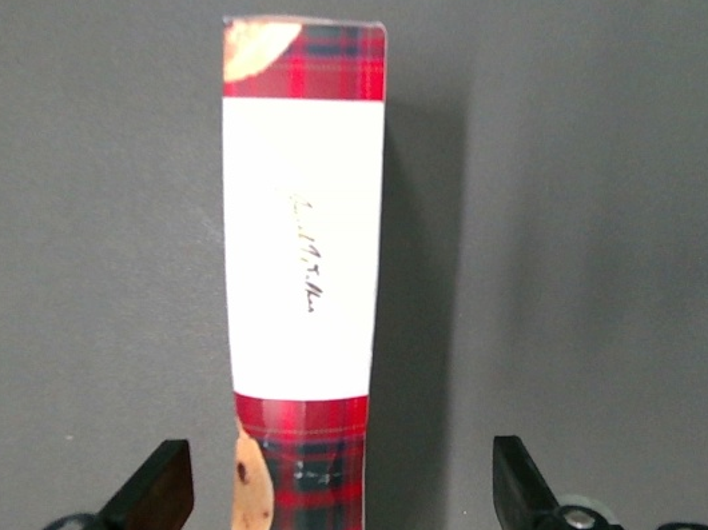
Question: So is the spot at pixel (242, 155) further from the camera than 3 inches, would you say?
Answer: yes

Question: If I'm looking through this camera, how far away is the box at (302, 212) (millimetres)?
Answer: 126 millimetres

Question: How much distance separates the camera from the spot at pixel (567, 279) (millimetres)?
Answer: 206 millimetres

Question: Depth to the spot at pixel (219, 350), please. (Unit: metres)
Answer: 0.220 metres

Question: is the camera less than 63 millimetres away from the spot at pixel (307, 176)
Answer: no

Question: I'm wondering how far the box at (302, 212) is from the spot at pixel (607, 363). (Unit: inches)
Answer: 6.0 inches

